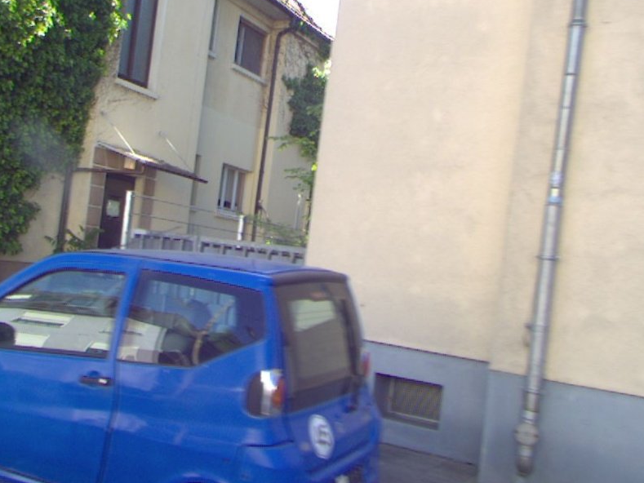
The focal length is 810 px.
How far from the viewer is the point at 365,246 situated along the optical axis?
24.8ft

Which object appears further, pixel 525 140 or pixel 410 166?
pixel 410 166

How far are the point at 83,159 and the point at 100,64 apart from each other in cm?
151

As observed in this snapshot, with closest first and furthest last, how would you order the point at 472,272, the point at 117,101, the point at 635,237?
the point at 635,237, the point at 472,272, the point at 117,101

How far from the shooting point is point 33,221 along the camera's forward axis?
1237 centimetres

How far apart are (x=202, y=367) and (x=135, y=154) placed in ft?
34.2

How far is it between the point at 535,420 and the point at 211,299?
329cm

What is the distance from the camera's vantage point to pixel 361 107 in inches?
301

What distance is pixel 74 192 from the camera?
12.9 meters

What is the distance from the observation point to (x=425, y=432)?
7.16 m

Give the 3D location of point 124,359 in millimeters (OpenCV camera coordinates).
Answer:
(-951, 543, 3771)

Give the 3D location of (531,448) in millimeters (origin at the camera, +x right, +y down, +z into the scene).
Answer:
(1516, 1454, 6036)

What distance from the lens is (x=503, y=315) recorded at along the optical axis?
6.37 m

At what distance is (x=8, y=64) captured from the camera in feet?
35.9

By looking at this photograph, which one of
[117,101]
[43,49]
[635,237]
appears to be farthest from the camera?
[117,101]

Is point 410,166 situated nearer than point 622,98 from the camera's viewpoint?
No

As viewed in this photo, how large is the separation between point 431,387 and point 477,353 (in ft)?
2.08

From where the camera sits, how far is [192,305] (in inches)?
154

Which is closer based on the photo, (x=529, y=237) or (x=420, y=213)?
(x=529, y=237)

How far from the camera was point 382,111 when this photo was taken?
24.8 ft

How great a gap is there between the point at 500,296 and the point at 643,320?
104cm

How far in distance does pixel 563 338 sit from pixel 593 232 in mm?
773

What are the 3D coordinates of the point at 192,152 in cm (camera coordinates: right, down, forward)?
(-252, -166, 1539)
